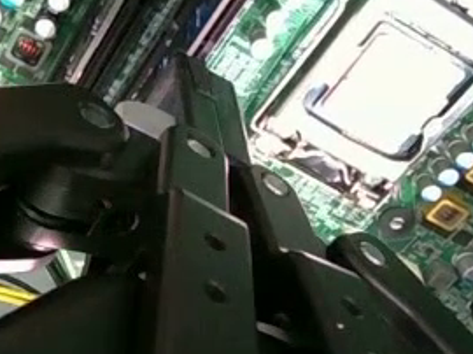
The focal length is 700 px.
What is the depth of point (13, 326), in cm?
7.4
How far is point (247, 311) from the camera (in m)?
0.082
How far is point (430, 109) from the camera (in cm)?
20.4
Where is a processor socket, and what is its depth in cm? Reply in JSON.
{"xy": [405, 60], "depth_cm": 19.6}
